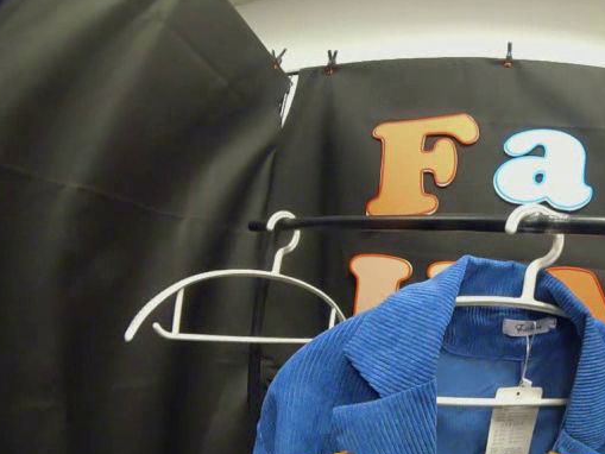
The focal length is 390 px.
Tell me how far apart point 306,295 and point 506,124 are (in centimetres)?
70.7

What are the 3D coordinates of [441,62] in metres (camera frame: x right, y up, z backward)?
(0.354, 0.564, -0.977)

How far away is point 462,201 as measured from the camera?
79.0 cm

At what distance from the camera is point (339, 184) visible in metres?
0.98

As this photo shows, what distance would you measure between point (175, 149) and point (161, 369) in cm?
52.4

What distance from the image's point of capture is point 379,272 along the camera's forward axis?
2.772 ft

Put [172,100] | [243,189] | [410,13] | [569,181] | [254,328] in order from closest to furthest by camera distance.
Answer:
[254,328]
[569,181]
[172,100]
[243,189]
[410,13]

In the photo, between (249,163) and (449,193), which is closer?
(449,193)

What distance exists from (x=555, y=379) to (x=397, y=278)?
569mm

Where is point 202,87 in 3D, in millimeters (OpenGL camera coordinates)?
(-282, 389, -883)

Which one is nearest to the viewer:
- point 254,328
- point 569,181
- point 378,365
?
point 378,365

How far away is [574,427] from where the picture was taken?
20.1cm

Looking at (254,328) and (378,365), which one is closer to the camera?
(378,365)

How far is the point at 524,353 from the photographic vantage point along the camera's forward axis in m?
0.26

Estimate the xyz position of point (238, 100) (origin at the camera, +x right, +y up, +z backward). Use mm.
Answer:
(-206, 393, -1010)

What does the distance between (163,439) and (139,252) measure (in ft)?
1.45

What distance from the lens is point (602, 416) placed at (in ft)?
0.64

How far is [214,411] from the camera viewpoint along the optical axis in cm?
84.5

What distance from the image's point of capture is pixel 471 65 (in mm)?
924

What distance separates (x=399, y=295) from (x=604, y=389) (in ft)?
0.64

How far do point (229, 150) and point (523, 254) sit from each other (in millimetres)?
773

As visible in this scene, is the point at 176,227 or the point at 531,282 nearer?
the point at 531,282

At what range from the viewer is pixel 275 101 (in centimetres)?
116.2
